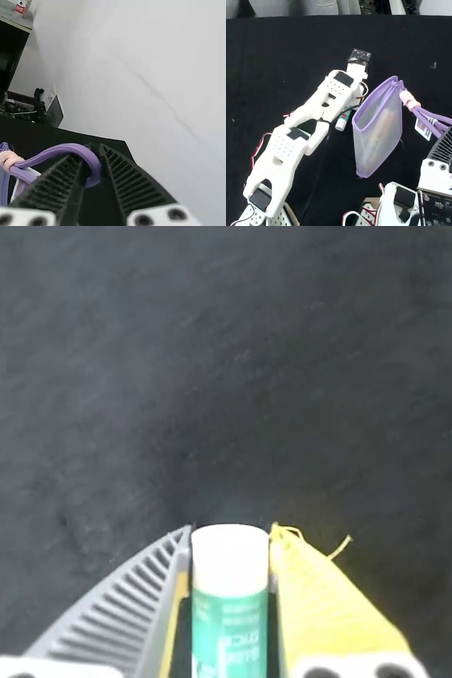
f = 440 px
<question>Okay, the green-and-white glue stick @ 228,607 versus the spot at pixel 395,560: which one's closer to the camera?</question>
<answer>The green-and-white glue stick @ 228,607 is the nearer one.</answer>
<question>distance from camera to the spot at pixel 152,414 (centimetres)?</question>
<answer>Estimated at 15.3 centimetres.</answer>
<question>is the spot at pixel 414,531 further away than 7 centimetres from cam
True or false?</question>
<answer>true</answer>
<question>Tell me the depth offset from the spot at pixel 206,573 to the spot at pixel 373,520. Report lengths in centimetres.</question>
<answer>The spot at pixel 373,520 is 2.9 centimetres farther back.</answer>
